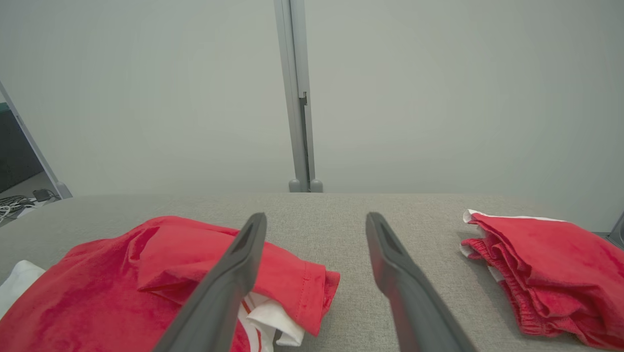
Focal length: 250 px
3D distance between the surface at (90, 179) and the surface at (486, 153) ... 136.7cm
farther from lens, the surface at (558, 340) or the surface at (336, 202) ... the surface at (336, 202)
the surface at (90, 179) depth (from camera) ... 94.1cm
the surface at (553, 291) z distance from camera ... 18.9cm
